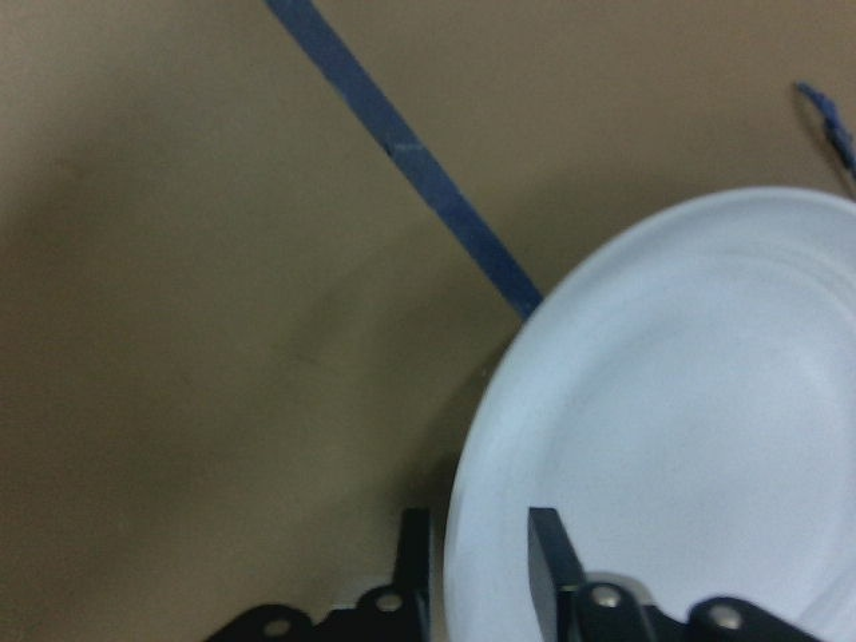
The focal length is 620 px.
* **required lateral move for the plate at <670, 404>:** right
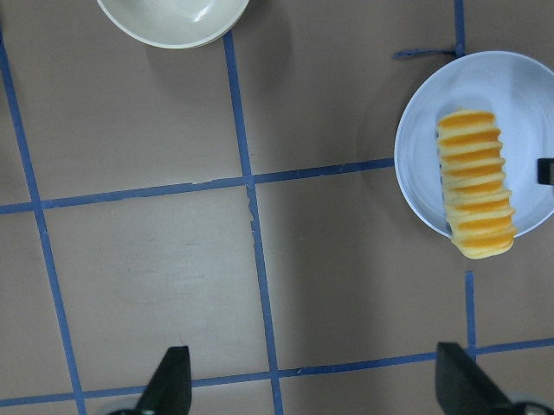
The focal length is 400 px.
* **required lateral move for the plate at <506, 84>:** right
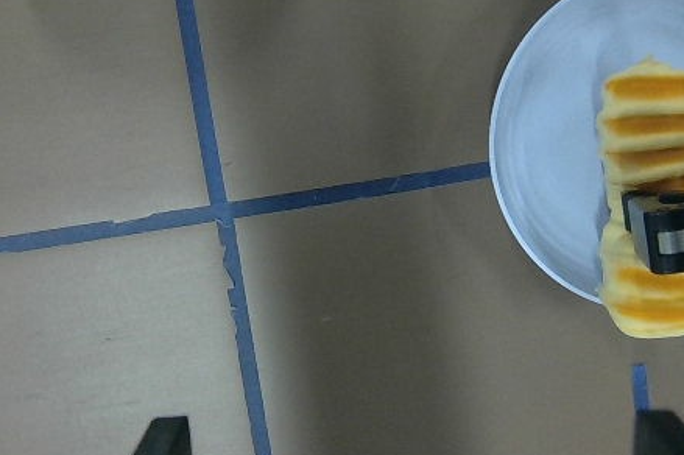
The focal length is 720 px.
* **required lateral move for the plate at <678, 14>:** right
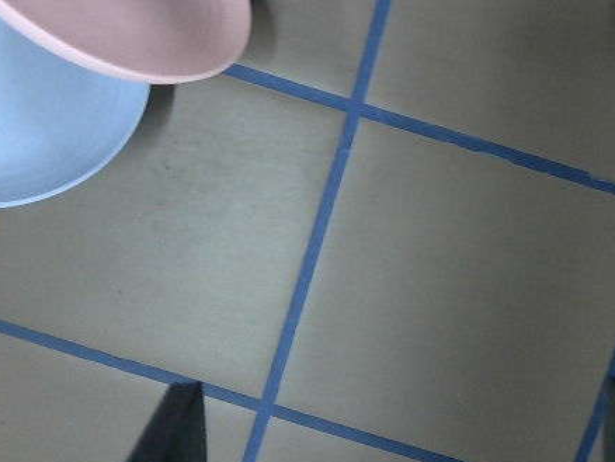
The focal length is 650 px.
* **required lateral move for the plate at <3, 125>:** left
